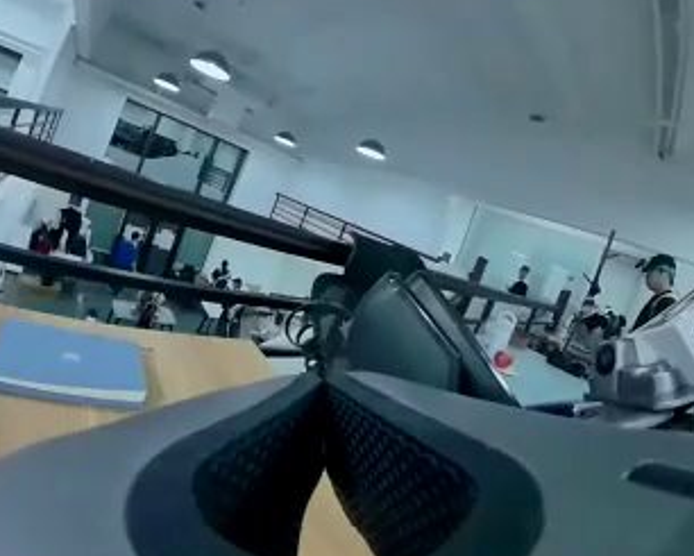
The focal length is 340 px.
Q1. The spot at x=391, y=85 closer than the spot at x=479, y=26? Return a boolean.
A1. False

Q2. Check: the spot at x=227, y=153 nearer than 3 meters to camera? Return a boolean.
A2. False

Q3. Between the spot at x=350, y=266 and the spot at x=5, y=76, which is nearer the lens?
A3. The spot at x=350, y=266.

Q4. Compare the depth of the spot at x=518, y=69 and the spot at x=357, y=248. Which is farther?
A4. The spot at x=518, y=69.

Q5. Between the spot at x=357, y=248 and the spot at x=227, y=153, how far is it?
A5. 5.99 meters.

Q6. Let me check the distance from the spot at x=350, y=266 to the spot at x=518, y=69.
A6. 3.83 meters.

